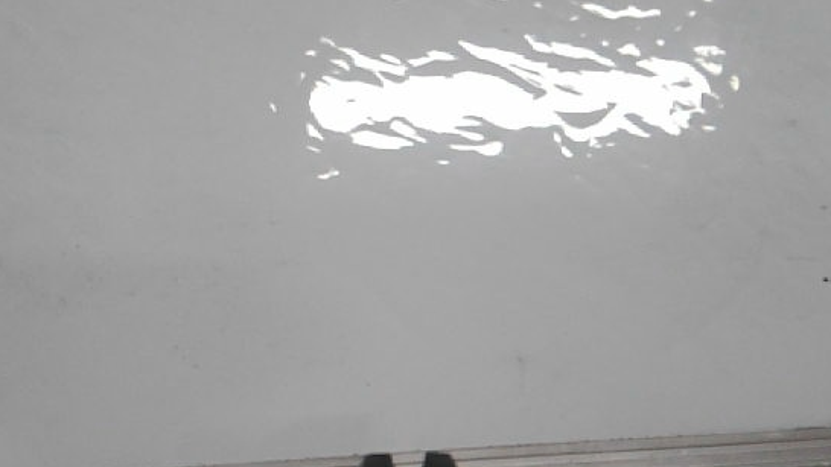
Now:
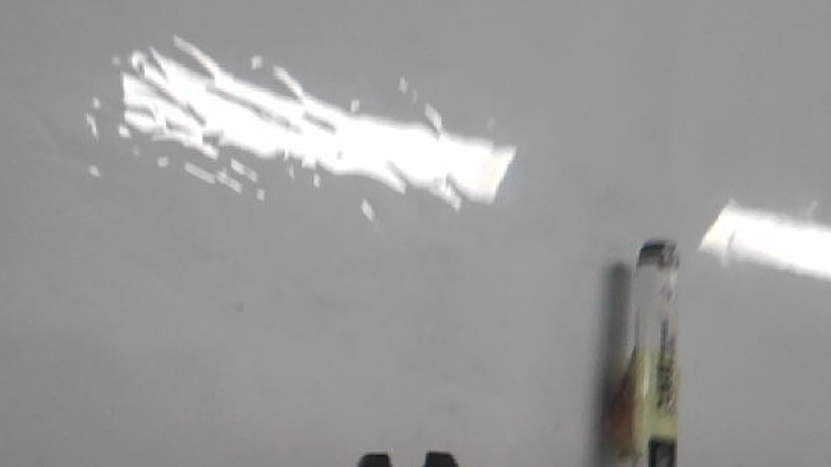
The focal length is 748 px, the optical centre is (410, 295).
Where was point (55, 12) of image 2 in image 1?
out of view
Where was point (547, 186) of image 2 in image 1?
out of view
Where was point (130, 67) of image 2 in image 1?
out of view
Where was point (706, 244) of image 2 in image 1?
out of view
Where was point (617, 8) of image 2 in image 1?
out of view
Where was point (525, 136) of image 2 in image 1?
out of view
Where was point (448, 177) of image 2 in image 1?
out of view
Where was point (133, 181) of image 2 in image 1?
out of view
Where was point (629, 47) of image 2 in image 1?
out of view
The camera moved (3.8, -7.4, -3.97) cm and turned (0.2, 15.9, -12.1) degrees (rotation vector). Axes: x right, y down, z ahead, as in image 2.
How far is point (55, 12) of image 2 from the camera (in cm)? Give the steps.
In image 1: out of view, so can't triangulate
Depth ≈ 22.7 cm
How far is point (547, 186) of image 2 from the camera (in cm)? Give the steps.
In image 1: out of view, so can't triangulate
Depth ≈ 29.8 cm
